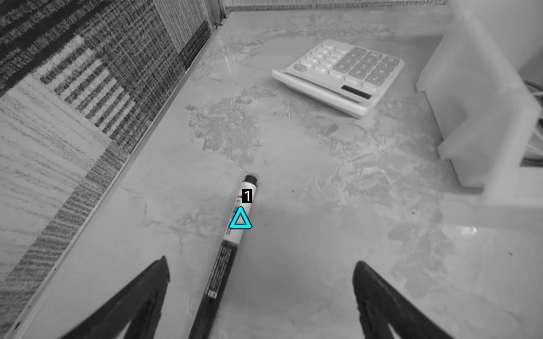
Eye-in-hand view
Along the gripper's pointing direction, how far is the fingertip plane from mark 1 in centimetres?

7.9

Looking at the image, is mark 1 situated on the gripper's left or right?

left

